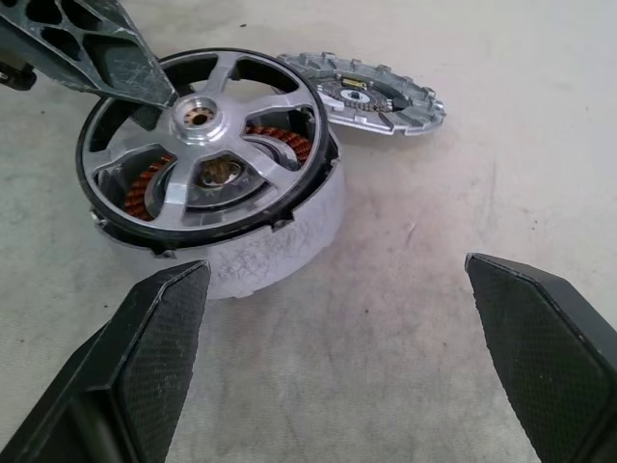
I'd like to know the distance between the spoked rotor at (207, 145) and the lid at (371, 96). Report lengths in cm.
8.7

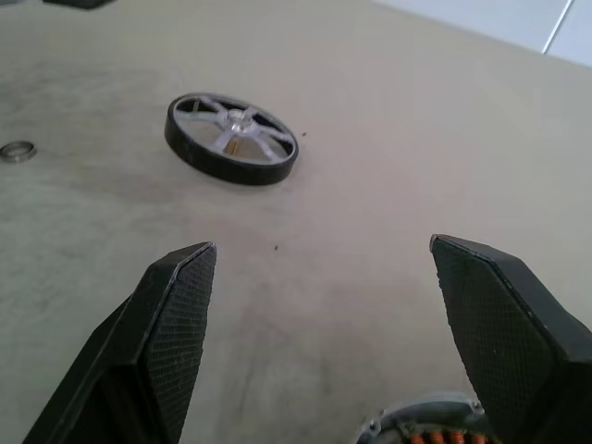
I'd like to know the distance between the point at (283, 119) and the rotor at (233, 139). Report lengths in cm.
6.2

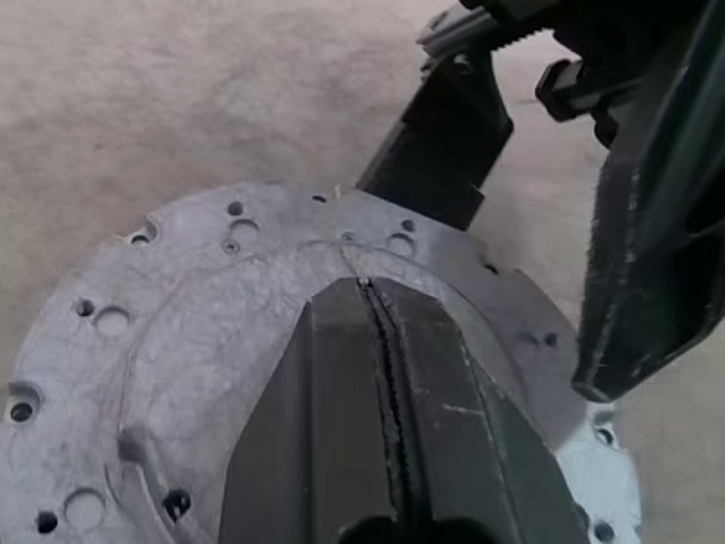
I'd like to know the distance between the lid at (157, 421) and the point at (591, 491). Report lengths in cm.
7.7

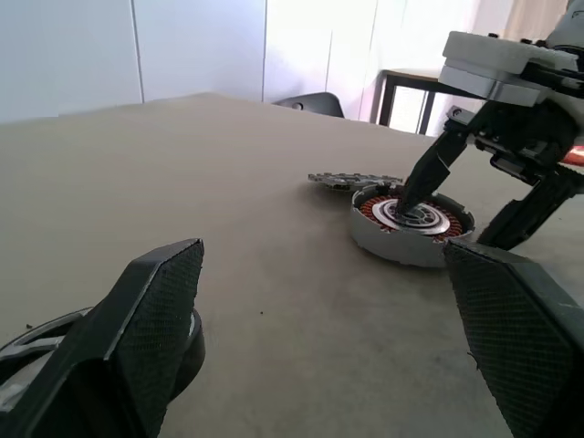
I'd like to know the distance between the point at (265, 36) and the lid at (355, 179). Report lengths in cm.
75.3

